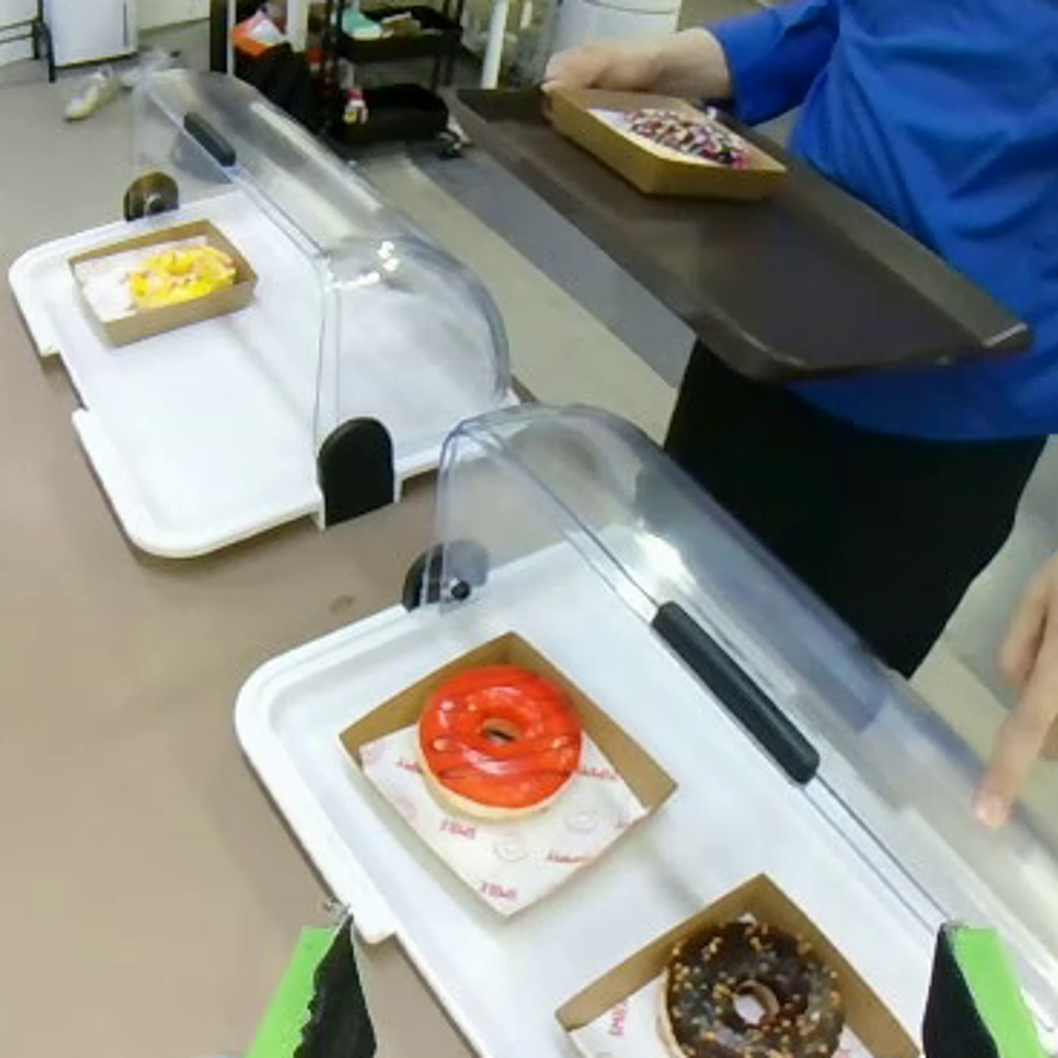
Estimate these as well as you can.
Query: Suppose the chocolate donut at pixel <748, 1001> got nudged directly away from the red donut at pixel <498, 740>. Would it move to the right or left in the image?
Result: right
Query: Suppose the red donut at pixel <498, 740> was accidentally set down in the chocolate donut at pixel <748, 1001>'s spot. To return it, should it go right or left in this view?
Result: left
